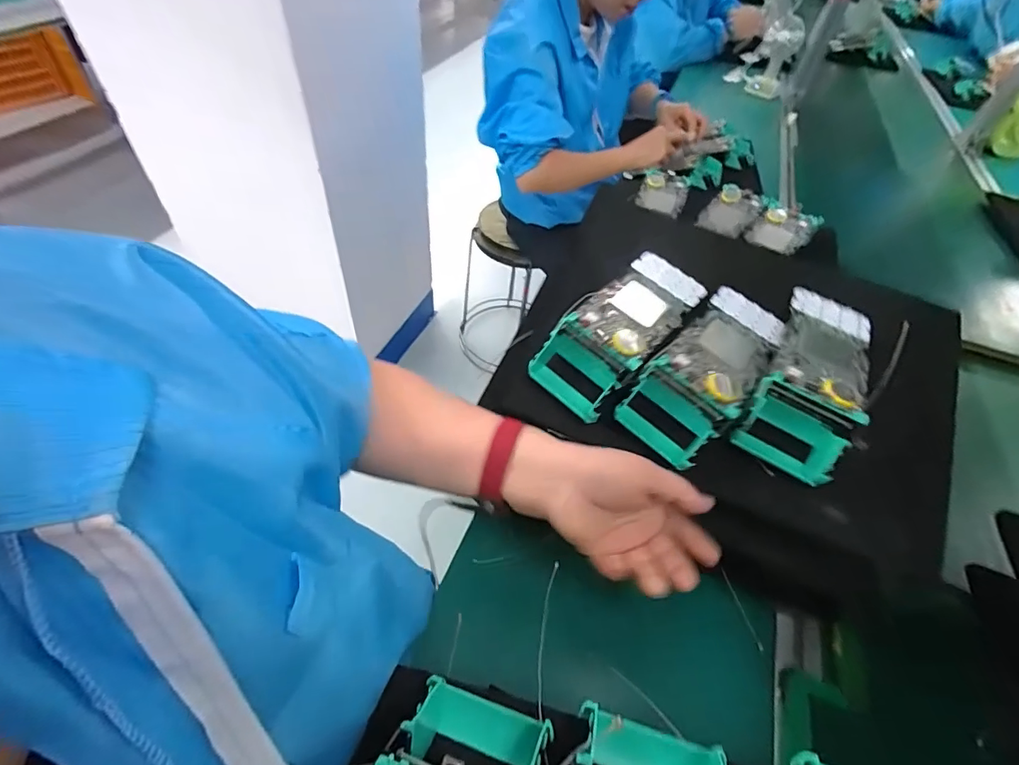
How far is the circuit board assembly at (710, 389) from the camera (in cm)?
39.5
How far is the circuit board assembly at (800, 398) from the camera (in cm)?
38.0
